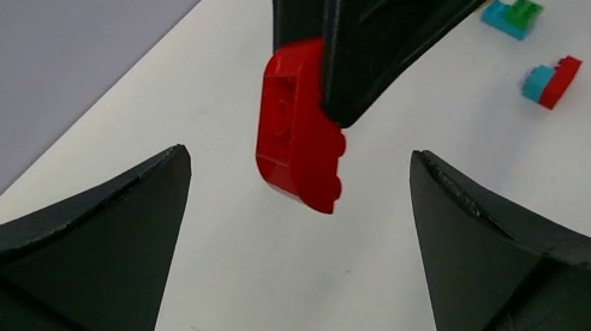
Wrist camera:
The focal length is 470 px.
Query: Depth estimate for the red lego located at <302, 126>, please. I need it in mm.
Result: approximately 157 mm
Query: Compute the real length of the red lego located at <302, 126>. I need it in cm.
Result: approximately 5.4 cm
